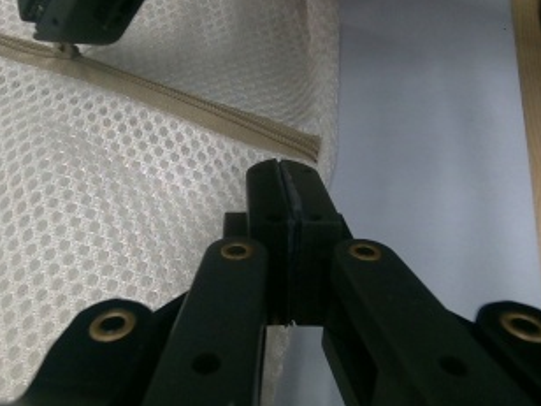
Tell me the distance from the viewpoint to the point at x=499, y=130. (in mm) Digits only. 142
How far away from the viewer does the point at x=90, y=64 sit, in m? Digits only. 0.125
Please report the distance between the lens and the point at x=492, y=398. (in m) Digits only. 0.042
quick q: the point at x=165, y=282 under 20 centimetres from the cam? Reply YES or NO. YES
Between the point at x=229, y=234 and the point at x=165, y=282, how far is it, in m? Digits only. 0.027
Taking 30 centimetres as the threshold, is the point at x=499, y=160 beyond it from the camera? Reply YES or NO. NO
